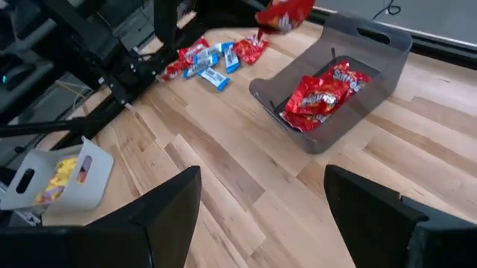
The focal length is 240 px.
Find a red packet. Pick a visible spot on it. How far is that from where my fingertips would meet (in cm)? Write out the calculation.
Where the fingertips would meet: pixel (266, 175), depth ~ 10.9 cm
Red packet: pixel (249, 48), depth ~ 52.6 cm
Ahead = object depth - fingertip depth = 52.6 - 10.9 = 41.7 cm
Right of the fingertips ~ 0.3 cm
Down from the fingertips ~ -20.5 cm
Straight-line distance = sqrt(ahead**2 + right**2 + down**2) = sqrt(41.7**2 + 0.3**2 + (-20.5)**2) = 46.5 cm
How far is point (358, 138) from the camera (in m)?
0.349
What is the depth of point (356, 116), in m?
0.341
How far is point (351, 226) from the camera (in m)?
0.085
